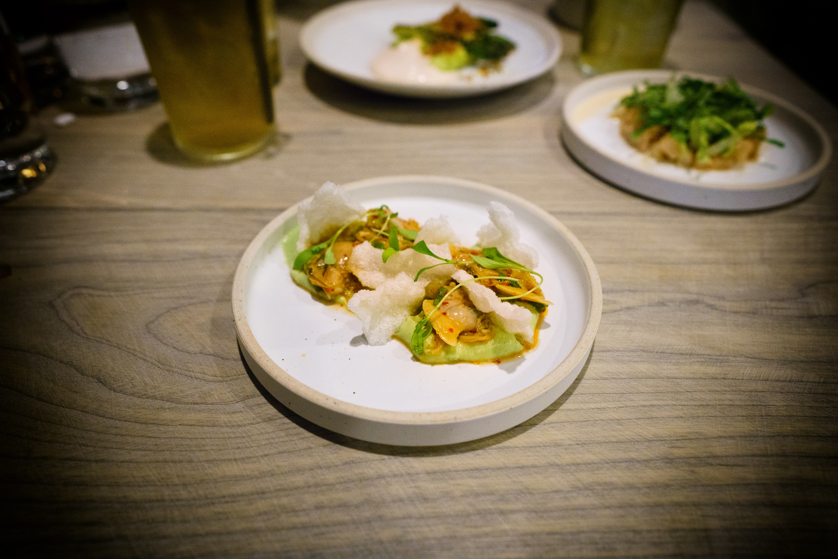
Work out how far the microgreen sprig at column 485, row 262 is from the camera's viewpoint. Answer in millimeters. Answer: about 314 millimeters
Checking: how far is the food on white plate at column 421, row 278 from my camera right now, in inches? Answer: about 12.3 inches
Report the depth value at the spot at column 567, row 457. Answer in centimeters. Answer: about 28.1 centimeters
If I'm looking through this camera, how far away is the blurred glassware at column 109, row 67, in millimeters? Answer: about 520 millimeters
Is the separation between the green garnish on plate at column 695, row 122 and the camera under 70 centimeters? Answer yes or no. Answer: yes
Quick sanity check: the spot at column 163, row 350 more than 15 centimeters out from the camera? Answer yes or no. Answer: yes
